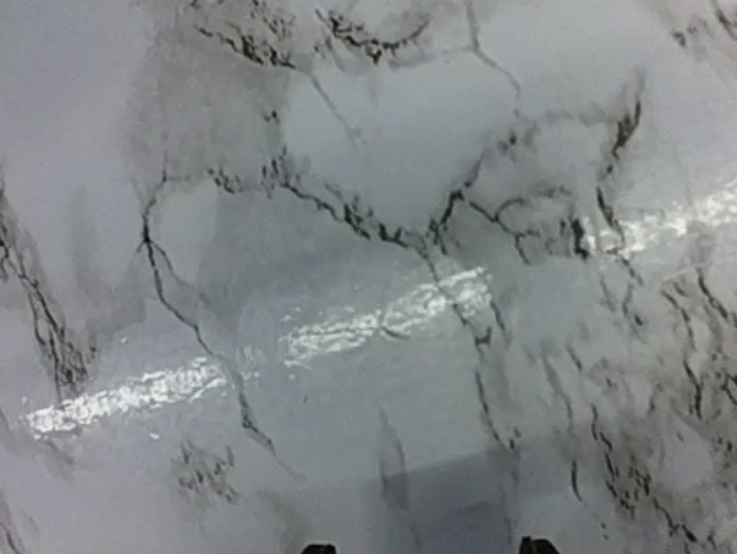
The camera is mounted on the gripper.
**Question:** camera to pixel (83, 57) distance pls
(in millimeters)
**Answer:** 126mm

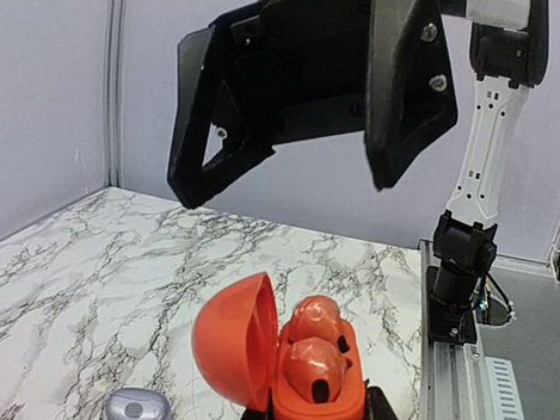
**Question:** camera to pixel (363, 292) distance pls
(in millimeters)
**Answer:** 582mm

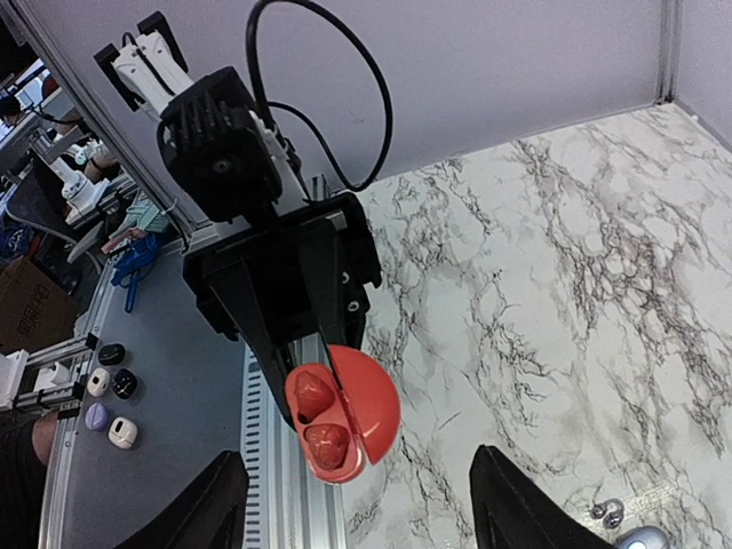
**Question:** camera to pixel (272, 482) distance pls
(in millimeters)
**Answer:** 392mm

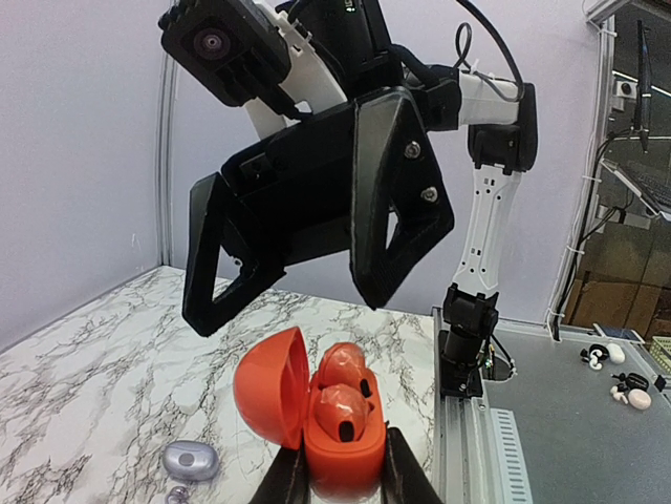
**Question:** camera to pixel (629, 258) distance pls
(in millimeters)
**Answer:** 2066mm

